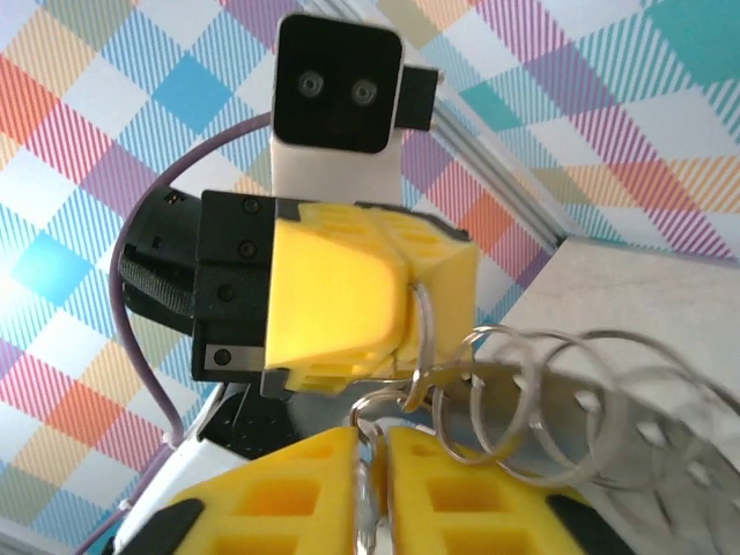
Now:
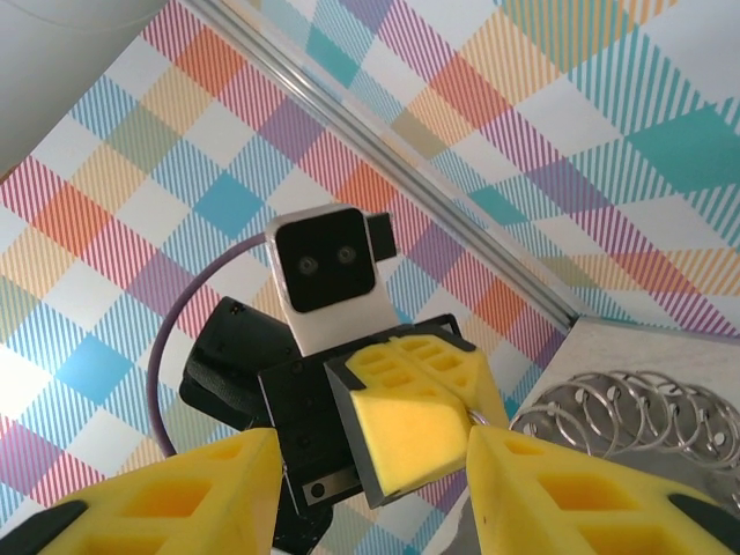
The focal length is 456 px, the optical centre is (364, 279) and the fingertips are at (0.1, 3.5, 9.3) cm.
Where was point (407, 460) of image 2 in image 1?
[308, 326]
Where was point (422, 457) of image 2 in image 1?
[328, 329]
